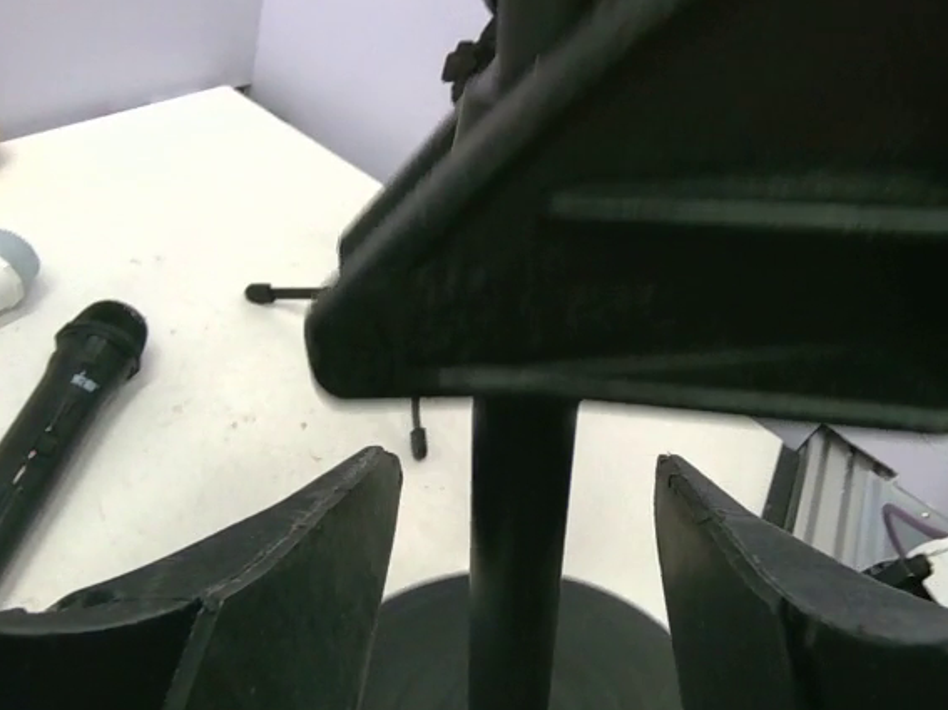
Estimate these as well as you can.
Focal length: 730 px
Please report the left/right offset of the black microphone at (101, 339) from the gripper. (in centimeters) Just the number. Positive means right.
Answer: -27.4
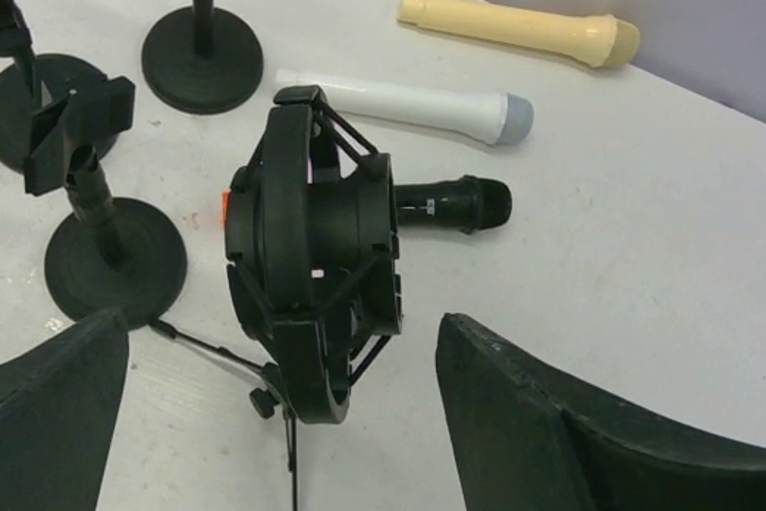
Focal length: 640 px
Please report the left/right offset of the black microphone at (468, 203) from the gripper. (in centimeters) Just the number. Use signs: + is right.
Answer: +14.8
